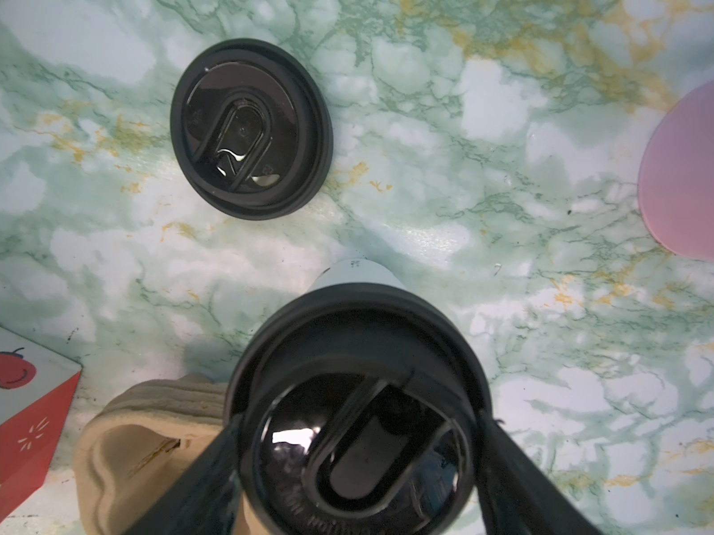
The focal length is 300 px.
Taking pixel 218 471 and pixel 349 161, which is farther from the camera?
pixel 349 161

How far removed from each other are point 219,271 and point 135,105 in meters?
0.10

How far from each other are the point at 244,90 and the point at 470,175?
14.0cm

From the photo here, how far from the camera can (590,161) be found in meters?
0.20

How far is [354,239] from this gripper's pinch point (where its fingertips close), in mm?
121

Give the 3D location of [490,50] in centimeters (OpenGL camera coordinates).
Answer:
(7.9, 12.1, -17.7)

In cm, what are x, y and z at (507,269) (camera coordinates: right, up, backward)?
(10.3, -0.1, -20.7)

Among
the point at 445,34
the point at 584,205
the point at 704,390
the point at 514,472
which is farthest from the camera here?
the point at 704,390

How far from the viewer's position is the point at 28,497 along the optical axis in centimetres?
21.6

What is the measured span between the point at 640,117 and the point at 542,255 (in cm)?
9.8

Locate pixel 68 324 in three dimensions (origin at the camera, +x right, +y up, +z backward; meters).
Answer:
(-0.196, -0.036, -0.199)

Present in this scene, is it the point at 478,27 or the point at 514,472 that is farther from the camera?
the point at 478,27

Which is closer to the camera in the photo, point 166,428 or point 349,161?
point 166,428

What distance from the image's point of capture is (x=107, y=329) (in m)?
0.20

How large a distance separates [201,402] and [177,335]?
0.07 meters

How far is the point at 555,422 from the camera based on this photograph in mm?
237

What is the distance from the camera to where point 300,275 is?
200 mm

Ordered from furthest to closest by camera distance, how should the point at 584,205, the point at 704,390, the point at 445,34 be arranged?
the point at 704,390, the point at 584,205, the point at 445,34

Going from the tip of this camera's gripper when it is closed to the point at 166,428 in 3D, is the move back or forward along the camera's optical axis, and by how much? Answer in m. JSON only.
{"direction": "forward", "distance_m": 0.047}

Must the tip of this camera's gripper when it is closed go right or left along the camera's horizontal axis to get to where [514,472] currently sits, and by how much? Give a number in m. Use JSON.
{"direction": "right", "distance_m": 0.037}

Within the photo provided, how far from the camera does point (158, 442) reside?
0.17m

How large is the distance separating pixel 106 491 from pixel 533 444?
28.2cm

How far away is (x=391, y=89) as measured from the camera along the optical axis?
0.18 m

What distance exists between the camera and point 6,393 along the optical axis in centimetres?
16.8

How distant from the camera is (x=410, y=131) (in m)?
0.18

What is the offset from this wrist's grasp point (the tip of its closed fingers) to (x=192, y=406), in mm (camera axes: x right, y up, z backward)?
(-83, -18, -56)

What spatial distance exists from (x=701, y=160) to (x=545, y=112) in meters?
0.08
